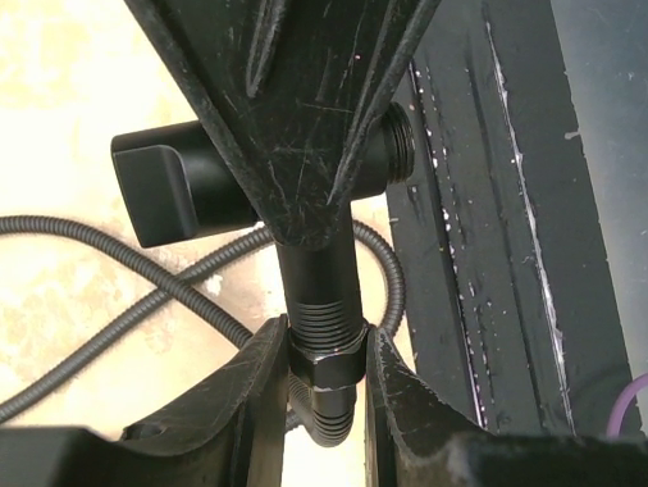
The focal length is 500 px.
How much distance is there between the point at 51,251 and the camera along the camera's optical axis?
1.305 ft

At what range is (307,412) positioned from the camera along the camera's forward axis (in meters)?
0.154

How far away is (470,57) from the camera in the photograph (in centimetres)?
37.7

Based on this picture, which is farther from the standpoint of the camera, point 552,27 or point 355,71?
point 552,27

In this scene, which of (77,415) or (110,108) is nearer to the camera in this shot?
(77,415)

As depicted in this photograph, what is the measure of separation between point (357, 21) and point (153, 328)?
1.122ft

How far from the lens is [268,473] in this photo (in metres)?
0.101

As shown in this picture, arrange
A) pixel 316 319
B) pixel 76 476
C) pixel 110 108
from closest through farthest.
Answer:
pixel 76 476 → pixel 316 319 → pixel 110 108

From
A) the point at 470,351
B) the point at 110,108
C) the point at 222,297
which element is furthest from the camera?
the point at 110,108

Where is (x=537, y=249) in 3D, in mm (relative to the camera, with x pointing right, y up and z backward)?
(156, -4, -355)

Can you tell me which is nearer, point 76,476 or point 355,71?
point 76,476

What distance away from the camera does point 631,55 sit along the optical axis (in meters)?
0.362

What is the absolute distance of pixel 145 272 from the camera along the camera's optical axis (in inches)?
14.72

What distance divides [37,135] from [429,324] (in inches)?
13.47

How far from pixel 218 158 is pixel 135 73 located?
0.351 m

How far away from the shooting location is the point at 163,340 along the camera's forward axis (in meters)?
0.381

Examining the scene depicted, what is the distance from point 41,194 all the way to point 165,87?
0.422 ft

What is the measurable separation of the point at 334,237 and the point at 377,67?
0.125 feet

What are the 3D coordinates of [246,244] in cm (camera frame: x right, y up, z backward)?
(-5.7, -0.1, -37.7)

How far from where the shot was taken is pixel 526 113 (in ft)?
1.199

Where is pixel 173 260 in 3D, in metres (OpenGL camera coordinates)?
(-0.114, -0.013, -0.388)

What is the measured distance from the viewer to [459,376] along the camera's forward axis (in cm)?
35.8
